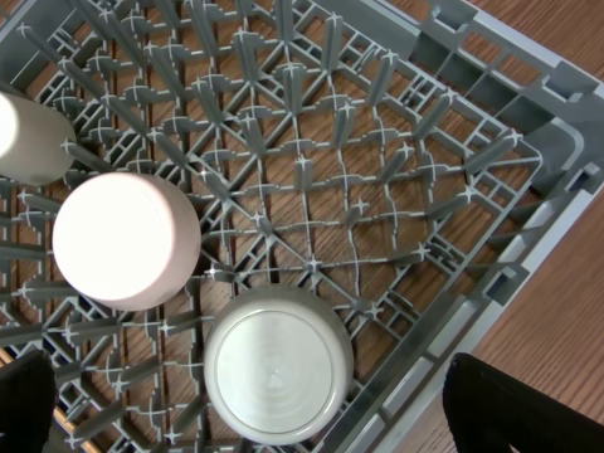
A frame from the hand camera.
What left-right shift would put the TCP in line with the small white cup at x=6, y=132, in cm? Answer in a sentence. The left/right gap between the gripper fingers and the small white cup at x=6, y=132 measures 18.2cm to the left.
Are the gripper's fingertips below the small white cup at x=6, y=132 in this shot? Yes.
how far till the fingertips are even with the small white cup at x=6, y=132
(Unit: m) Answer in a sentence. Counting only the direction the gripper points, the small white cup at x=6, y=132 is ahead of the jaw tips by 0.231m.
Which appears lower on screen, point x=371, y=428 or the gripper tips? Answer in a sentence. Point x=371, y=428 is lower in the picture.
